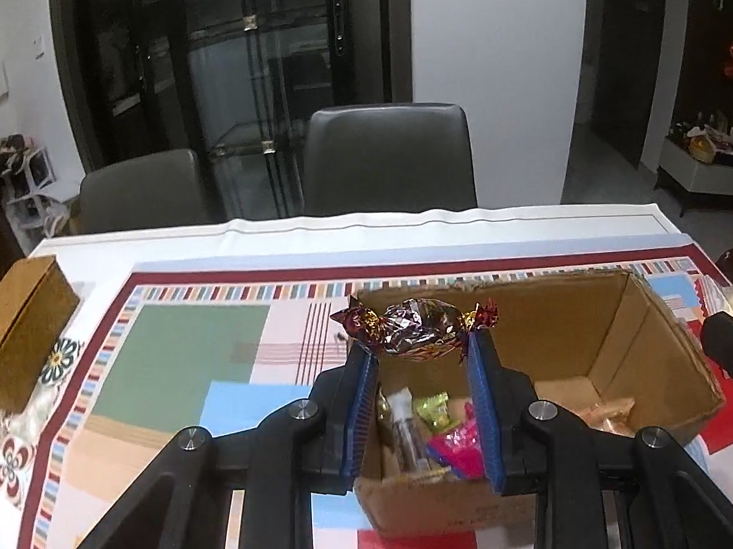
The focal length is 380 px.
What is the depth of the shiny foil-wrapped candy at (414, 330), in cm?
11.8
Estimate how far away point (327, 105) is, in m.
1.329
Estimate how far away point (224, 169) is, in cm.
146.2
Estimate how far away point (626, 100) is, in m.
2.568
